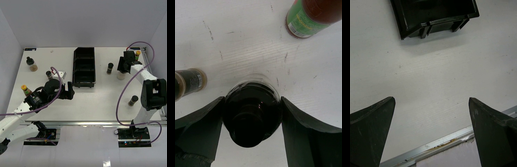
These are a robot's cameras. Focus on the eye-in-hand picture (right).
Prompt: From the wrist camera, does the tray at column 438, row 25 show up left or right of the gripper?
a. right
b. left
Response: a. right

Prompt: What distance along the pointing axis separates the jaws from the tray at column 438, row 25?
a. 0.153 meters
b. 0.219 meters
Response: b. 0.219 meters

